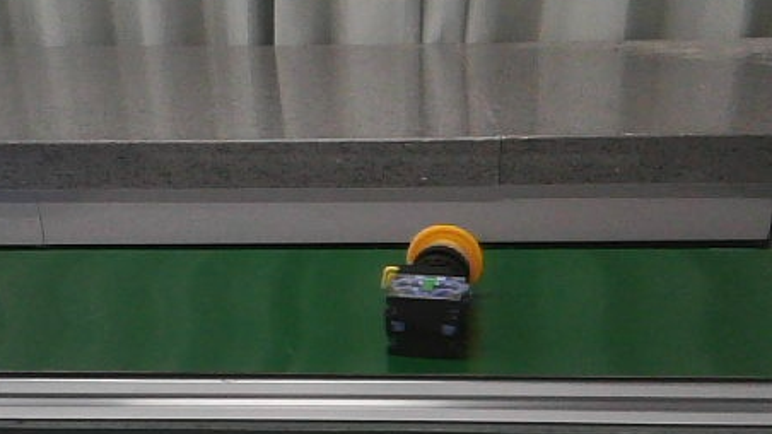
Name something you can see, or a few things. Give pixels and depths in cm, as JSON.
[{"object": "green belt conveyor", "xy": [289, 335], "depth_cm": 39.1}]
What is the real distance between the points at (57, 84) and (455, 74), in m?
0.628
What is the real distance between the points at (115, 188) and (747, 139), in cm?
49.5
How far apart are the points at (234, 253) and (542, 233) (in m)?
0.300
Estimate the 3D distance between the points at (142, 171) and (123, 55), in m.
0.765
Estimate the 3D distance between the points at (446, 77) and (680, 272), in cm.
85.9
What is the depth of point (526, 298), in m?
0.424
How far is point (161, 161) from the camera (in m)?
0.657
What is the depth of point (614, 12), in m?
1.208
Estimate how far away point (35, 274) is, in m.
0.466
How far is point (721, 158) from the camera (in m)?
0.640
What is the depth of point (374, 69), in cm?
124.4
